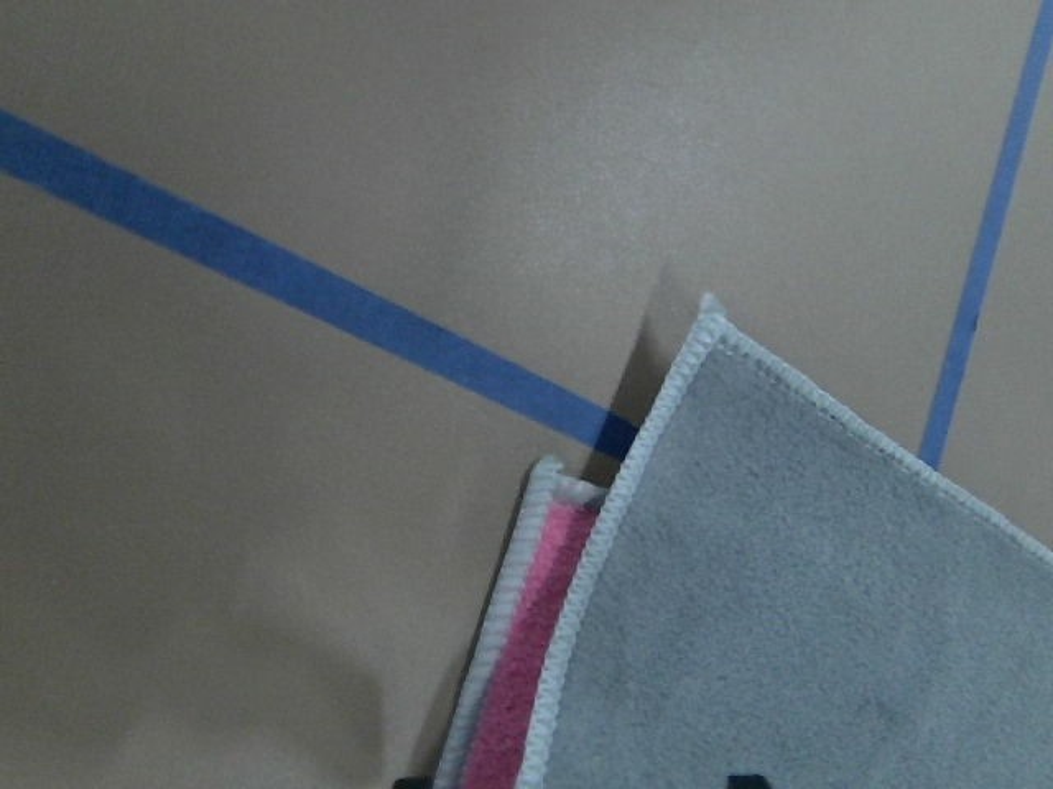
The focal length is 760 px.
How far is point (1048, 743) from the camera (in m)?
0.253
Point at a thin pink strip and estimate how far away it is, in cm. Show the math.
Location: (527, 659)
Opposite edges: (482, 620), (550, 640)
Size in pixels = √((550 - 482)² + (640 - 620)²) = 71 px
Real size ≈ 1.7 cm
Depth = focal length · real size / size in pixels = 760 · 1.7 / 71 = 18.2 cm
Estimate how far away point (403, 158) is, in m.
0.165
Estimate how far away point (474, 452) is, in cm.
17.3
